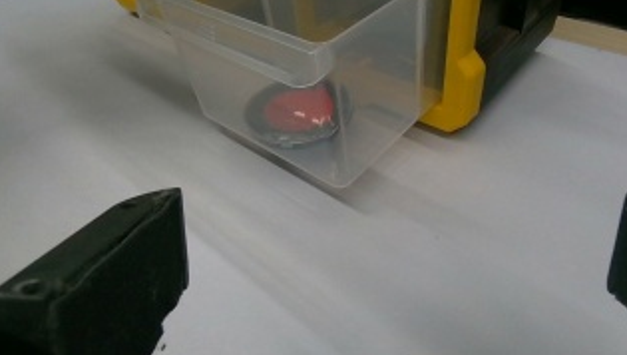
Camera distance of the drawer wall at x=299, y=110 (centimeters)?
approx. 20.3 centimeters
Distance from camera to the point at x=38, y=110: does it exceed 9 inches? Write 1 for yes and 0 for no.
1
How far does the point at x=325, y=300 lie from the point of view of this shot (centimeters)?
approx. 19.8 centimeters
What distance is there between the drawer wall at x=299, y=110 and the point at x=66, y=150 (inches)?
approx. 7.3 inches
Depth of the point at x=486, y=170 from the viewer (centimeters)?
approx. 24.5 centimeters
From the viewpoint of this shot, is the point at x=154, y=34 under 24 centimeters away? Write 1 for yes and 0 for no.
0
